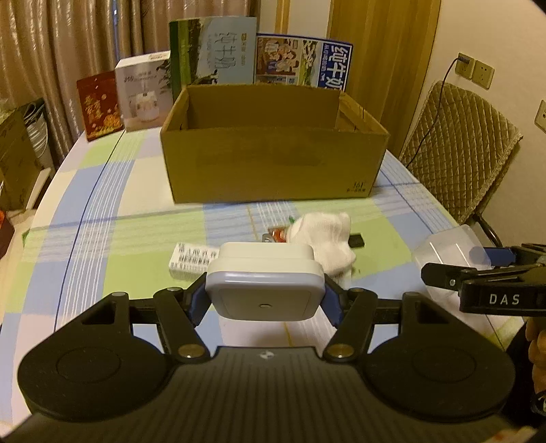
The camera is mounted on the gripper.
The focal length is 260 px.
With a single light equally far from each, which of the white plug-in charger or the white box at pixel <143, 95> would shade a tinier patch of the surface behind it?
the white plug-in charger
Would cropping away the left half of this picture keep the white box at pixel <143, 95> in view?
no
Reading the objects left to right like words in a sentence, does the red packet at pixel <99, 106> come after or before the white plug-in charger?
before
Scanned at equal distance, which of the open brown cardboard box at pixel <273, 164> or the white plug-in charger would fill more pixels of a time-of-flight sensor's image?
the open brown cardboard box
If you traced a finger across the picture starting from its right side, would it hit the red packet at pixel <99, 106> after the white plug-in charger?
yes
